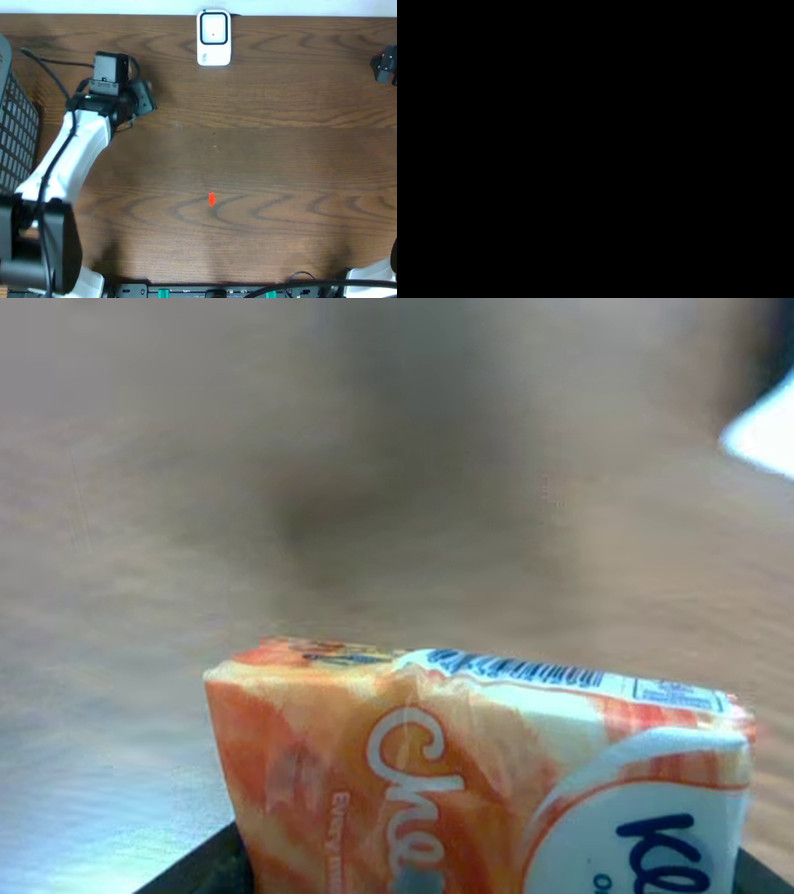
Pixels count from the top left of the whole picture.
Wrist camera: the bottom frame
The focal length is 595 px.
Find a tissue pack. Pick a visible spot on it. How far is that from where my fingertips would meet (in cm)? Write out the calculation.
Where the fingertips would meet: pixel (463, 834), depth ≈ 9.5 cm
Tissue pack: pixel (482, 792), depth ≈ 7.1 cm
Forward = object depth - fingertip depth = 7.1 - 9.5 = -2.4 cm
Right of the fingertips ≈ 0.3 cm
Down from the fingertips ≈ -1.4 cm
Straight-line distance = √(forward² + right² + down²) = √((-2.4)² + 0.3² + (-1.4)²) = 2.8 cm
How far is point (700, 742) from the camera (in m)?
0.066
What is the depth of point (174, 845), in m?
0.201
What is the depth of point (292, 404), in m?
0.243
